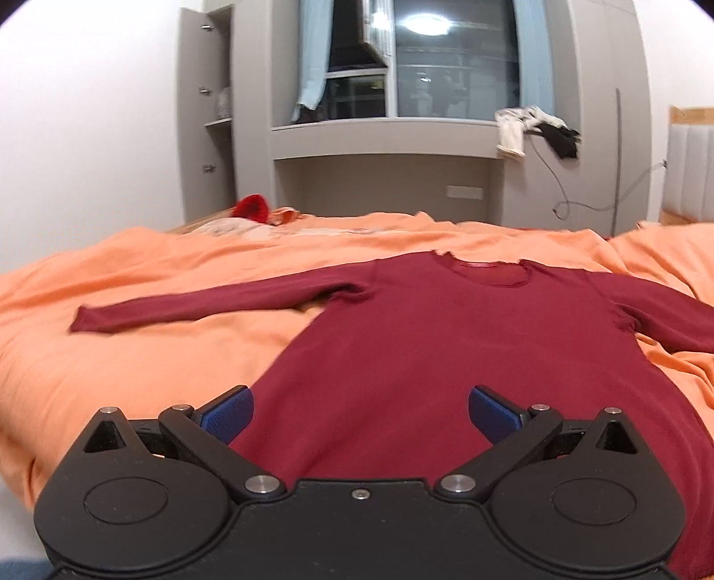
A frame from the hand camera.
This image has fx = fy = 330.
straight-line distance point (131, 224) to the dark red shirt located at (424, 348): 1.84 m.
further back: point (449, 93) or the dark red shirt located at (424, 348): Point (449, 93).
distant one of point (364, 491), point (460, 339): Point (460, 339).
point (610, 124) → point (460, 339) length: 1.97 m.
